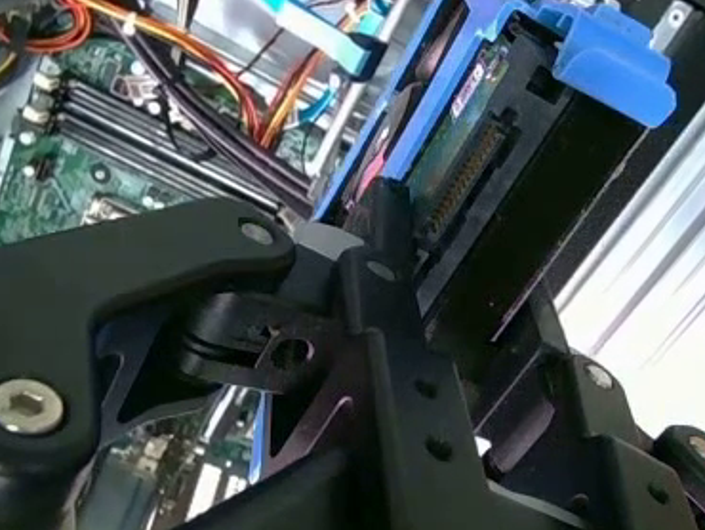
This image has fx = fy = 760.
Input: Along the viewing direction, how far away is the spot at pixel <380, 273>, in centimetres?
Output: The camera is 11.3 centimetres from the spot at pixel <380, 273>.
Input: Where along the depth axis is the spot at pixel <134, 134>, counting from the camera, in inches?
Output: Maybe 16.8 inches.
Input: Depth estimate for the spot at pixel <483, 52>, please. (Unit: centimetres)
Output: It's 14.3 centimetres away.
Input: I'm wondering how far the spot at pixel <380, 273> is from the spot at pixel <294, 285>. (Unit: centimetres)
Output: ~1.3 centimetres
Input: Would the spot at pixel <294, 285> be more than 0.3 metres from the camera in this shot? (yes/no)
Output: no
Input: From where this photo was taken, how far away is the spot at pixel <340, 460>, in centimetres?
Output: Somewhere near 8.5 centimetres.
